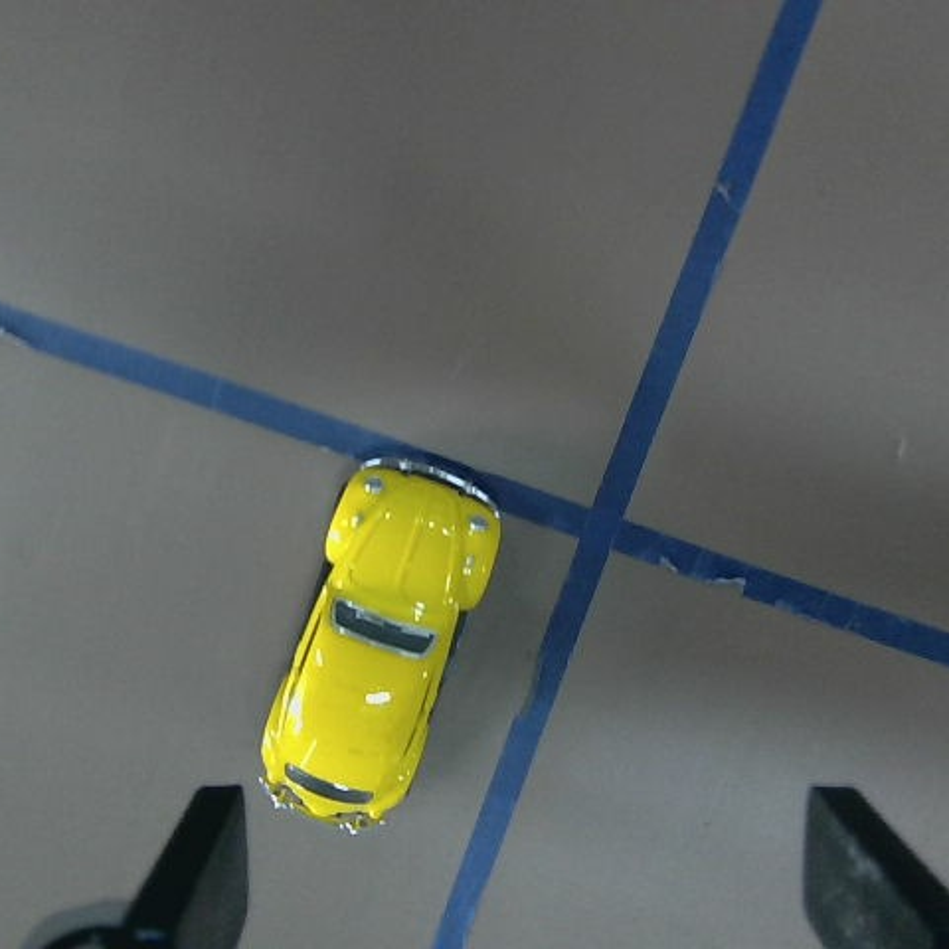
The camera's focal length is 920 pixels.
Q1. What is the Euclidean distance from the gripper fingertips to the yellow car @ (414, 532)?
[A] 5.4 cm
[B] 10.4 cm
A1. B

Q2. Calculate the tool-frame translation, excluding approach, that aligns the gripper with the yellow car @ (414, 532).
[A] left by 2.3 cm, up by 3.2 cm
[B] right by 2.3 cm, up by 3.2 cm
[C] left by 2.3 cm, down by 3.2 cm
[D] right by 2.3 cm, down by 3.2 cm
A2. A

